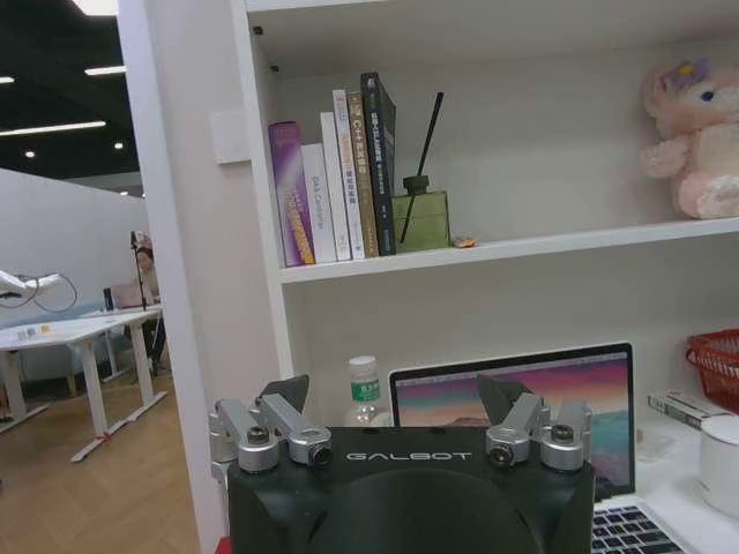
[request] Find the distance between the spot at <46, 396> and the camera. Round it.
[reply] 3.8 m
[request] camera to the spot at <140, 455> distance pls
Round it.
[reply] 2.6 m
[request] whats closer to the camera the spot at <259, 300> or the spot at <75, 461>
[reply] the spot at <259, 300>
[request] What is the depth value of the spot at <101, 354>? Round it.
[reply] 4.1 m
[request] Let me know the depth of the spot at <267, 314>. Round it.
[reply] 0.8 m
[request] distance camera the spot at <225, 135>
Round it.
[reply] 0.8 m
